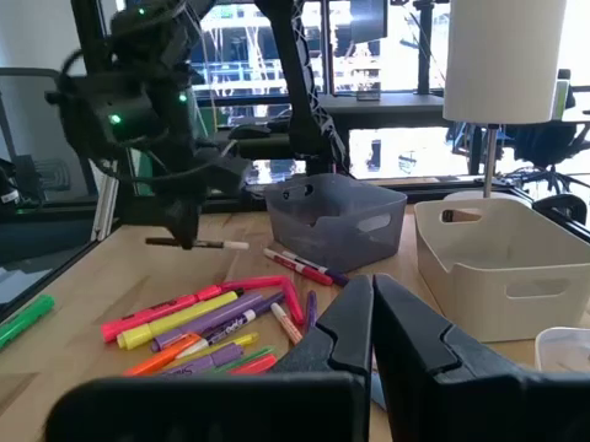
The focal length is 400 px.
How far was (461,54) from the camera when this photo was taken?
1.711ft

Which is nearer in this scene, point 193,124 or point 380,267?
point 193,124

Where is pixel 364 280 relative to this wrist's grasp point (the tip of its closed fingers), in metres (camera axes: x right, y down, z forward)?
(-0.005, -0.004, -0.009)

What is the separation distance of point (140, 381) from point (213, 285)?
1.471ft

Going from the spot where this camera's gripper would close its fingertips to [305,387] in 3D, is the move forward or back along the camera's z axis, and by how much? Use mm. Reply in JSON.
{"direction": "back", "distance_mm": 72}

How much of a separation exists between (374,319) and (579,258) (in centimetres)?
37.6

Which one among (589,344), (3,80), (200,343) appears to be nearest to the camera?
(589,344)

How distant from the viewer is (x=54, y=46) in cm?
234.1

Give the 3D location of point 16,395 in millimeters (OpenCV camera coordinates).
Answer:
(-227, 144, 352)

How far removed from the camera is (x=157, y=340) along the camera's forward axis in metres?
0.382

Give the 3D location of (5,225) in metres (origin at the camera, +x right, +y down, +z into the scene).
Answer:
(-0.532, 0.008, 0.794)

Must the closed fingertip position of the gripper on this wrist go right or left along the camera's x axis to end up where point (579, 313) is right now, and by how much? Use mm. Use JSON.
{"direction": "right", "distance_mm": 232}

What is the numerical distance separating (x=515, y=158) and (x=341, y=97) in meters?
2.018

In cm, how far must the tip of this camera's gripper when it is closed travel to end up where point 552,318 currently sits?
31.5

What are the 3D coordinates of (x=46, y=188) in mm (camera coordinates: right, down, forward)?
(-1137, -150, 1956)

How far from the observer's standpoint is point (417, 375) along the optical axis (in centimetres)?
6.3

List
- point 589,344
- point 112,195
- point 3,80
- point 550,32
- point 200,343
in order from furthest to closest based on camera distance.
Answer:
point 3,80 → point 112,195 → point 550,32 → point 200,343 → point 589,344

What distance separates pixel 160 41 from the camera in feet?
1.290

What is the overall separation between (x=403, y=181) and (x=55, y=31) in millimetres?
2357

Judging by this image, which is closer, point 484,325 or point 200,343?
point 484,325

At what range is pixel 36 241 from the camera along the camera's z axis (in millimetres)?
751

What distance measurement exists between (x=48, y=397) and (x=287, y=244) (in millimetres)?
326

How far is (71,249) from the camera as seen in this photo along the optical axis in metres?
0.650

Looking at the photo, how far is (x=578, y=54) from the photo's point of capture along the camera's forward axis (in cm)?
278.7

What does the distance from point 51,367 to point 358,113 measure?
92.4 centimetres

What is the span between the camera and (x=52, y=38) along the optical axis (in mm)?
2329
